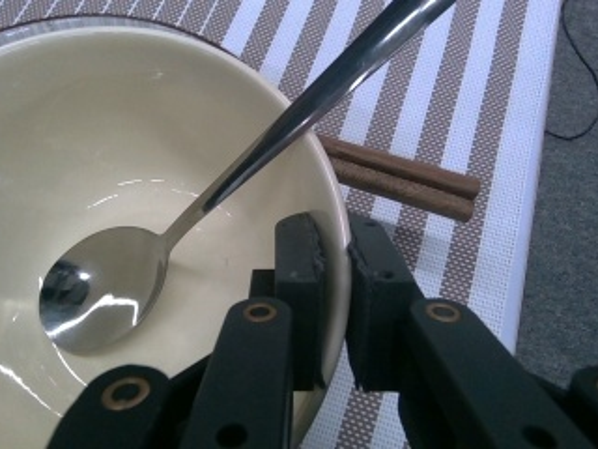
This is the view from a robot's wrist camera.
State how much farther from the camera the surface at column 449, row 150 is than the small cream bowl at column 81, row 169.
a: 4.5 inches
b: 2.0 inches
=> b: 2.0 inches
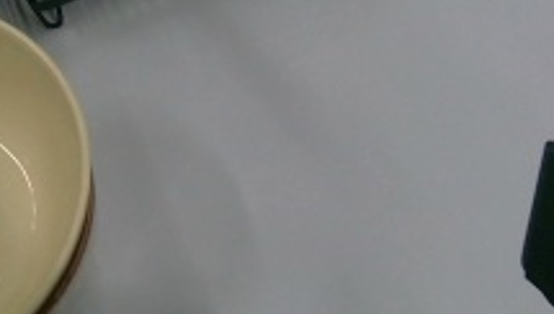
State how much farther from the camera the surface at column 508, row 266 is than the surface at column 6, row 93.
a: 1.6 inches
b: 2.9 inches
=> b: 2.9 inches
